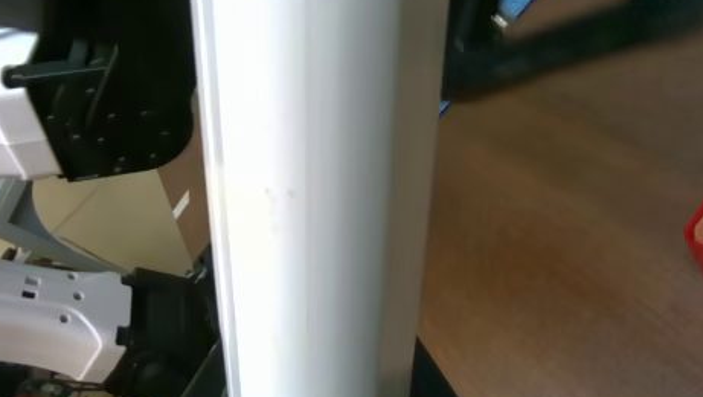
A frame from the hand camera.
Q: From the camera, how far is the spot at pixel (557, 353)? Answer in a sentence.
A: The distance from the camera to the spot at pixel (557, 353) comes out to 0.329 m.
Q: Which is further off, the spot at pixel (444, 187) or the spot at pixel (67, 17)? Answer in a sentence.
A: Looking at the spot at pixel (444, 187) and the spot at pixel (67, 17), the one further back is the spot at pixel (444, 187).
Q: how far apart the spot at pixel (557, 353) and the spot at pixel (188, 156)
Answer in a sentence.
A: The real-world distance between the spot at pixel (557, 353) and the spot at pixel (188, 156) is approximately 0.637 m.
